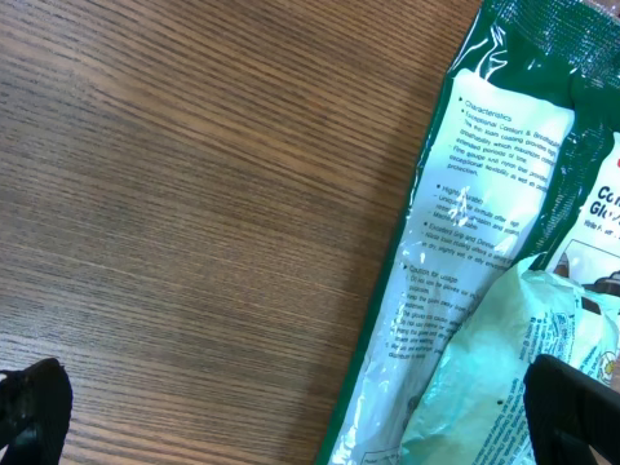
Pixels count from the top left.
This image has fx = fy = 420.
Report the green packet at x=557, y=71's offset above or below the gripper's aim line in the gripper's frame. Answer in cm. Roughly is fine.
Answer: Move 6 centimeters up.
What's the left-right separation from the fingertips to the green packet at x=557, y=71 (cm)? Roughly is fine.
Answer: 10 centimeters right or so.
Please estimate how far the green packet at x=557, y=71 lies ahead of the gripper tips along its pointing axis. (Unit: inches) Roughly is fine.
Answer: 4 inches or so.
